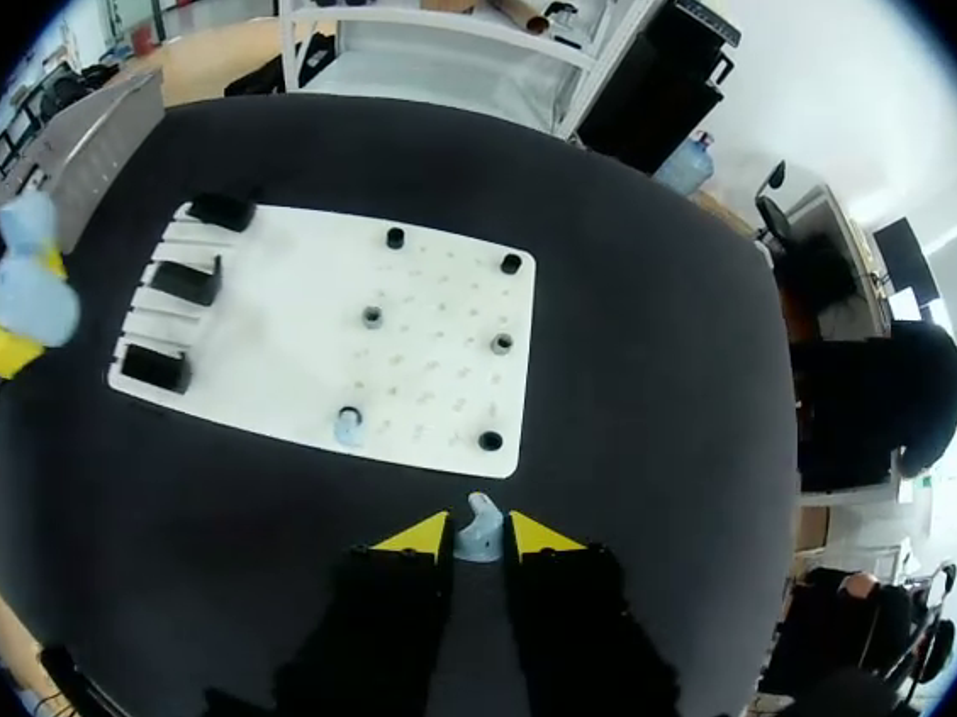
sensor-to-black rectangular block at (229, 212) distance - 7 in.
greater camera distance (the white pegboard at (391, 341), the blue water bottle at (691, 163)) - The blue water bottle.
